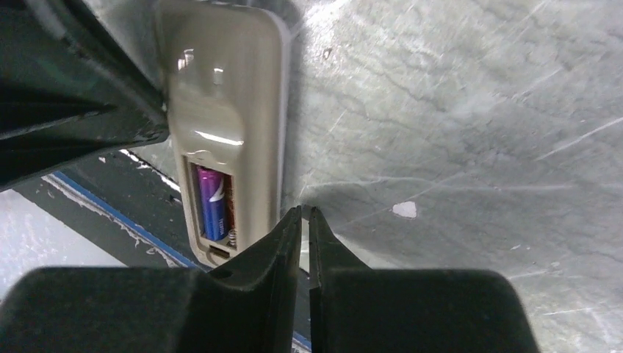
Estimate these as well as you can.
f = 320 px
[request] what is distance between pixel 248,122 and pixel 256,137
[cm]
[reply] 0.7 cm
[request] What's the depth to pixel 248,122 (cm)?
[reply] 11.4 cm
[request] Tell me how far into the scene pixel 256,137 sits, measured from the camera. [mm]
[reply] 117 mm
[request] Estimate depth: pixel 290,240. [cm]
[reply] 10.3 cm
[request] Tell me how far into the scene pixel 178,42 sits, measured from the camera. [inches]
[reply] 4.2 in
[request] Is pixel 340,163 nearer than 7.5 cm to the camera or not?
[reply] No
